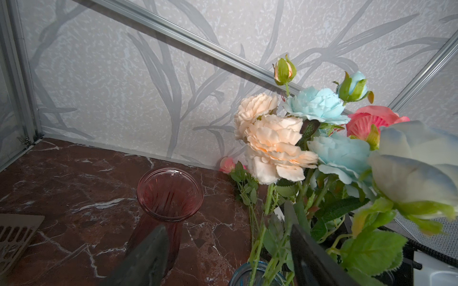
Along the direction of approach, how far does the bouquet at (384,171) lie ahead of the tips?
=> 36 mm
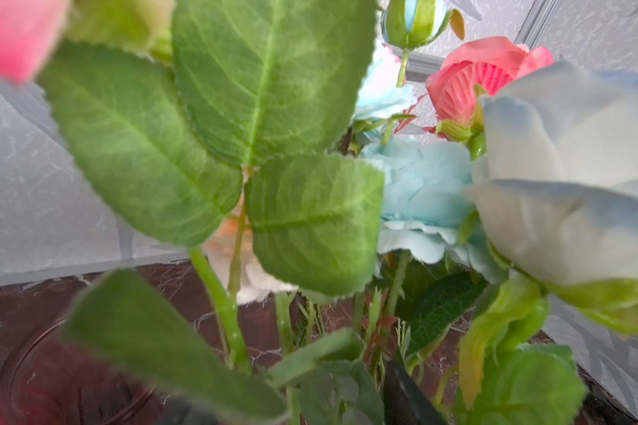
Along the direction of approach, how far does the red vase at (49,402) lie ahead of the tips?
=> 67 mm
